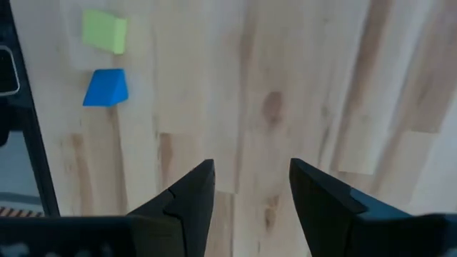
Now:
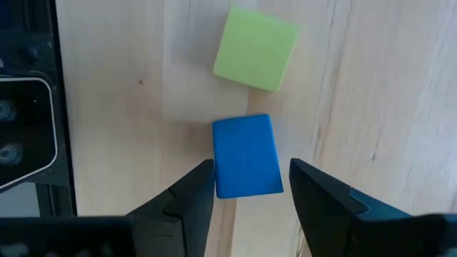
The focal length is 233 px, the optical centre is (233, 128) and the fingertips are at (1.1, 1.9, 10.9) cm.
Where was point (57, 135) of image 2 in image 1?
[18, 75]
